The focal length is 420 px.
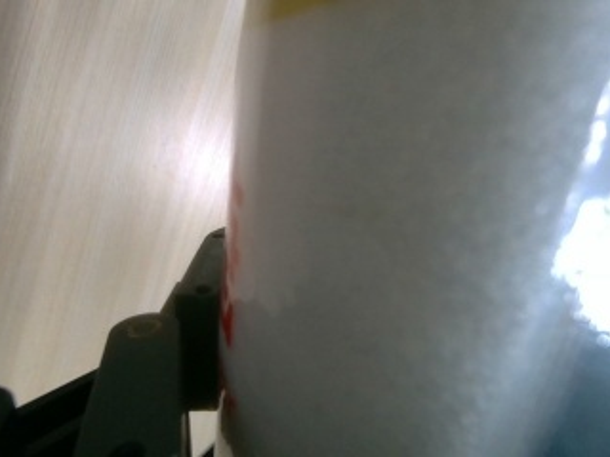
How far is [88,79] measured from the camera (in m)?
0.162

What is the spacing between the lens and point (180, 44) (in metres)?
0.213

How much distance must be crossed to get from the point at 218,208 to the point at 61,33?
0.179m

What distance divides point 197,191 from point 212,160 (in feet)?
0.083

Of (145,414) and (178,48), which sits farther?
(178,48)

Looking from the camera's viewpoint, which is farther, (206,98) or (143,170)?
(206,98)

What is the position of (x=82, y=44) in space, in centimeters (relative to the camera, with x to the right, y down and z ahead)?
(-8.5, -7.0, 15.5)

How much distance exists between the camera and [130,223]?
215 mm

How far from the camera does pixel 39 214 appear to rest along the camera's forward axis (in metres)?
0.157

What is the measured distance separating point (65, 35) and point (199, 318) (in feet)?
0.427

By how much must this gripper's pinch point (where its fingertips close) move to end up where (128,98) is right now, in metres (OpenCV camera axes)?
(-0.086, -0.066, 0.074)

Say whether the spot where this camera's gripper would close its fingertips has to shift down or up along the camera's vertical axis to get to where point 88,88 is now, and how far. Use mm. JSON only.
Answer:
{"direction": "up", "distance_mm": 63}

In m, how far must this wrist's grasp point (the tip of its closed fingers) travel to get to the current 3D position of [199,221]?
0.195

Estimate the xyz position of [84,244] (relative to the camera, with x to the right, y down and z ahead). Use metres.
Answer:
(-0.101, 0.007, 0.186)

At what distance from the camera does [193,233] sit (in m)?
0.287

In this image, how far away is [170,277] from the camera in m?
0.273

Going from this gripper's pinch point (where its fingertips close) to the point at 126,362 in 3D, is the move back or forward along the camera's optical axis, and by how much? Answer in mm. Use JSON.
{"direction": "back", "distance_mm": 52}

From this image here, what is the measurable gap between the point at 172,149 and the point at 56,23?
0.314ft

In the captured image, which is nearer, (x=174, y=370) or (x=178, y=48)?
(x=174, y=370)

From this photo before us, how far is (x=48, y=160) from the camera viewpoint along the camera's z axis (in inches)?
6.10

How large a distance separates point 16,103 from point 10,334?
90 mm

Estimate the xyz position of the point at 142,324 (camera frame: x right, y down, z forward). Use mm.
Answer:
(-28, 17, 71)

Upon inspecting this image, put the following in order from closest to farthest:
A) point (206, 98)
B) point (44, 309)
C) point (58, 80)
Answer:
point (58, 80) < point (44, 309) < point (206, 98)

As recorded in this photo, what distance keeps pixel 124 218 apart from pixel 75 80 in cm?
7.4

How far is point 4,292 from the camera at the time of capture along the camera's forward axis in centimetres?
15.2

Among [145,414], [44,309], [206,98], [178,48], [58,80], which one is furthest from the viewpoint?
[206,98]

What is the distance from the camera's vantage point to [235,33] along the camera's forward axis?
26.3 centimetres
